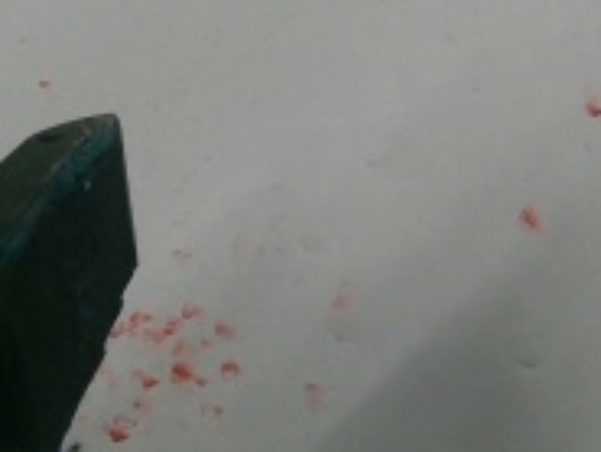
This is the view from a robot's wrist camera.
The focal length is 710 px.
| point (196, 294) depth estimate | 6 in |
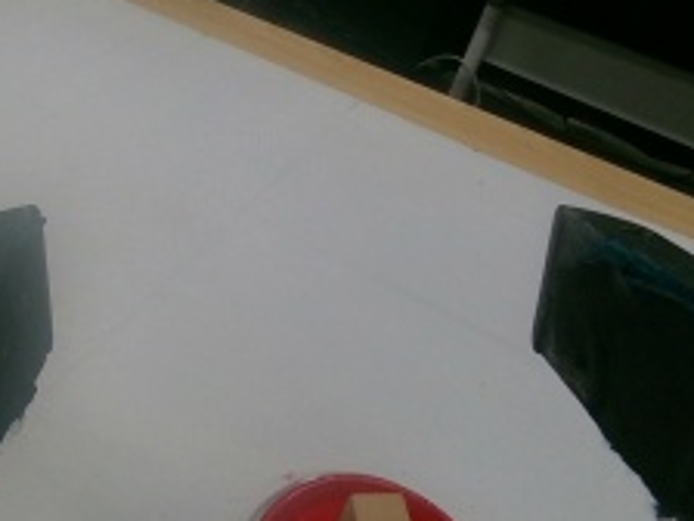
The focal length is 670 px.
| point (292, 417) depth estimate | 10 in |
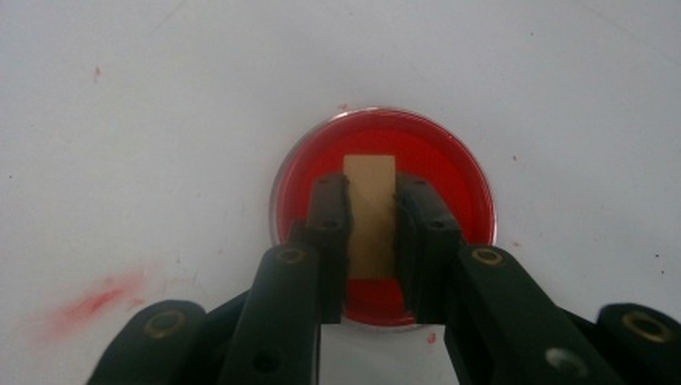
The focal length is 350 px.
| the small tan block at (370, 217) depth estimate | 4 in |
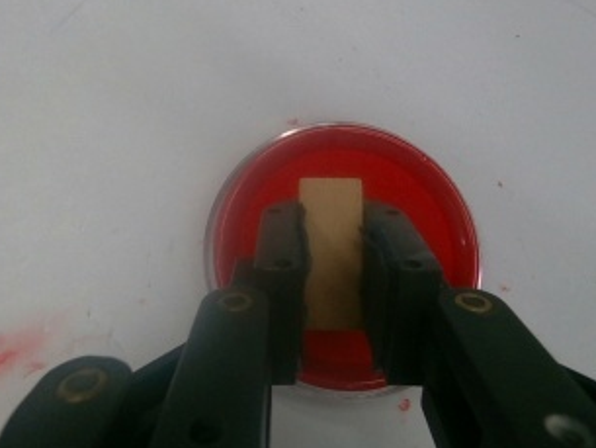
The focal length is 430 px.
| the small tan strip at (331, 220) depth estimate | 4 in |
